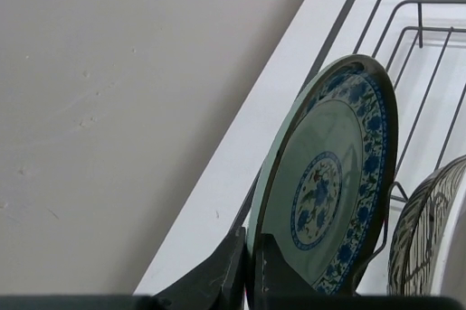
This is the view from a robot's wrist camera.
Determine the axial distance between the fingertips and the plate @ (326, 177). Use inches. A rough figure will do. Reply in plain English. 2 inches from the fingertips.
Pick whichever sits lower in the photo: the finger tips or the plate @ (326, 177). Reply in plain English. In the photo, the finger tips appear lower than the plate @ (326, 177).
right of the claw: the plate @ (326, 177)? Yes
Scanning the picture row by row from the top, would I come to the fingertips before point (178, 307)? Yes.
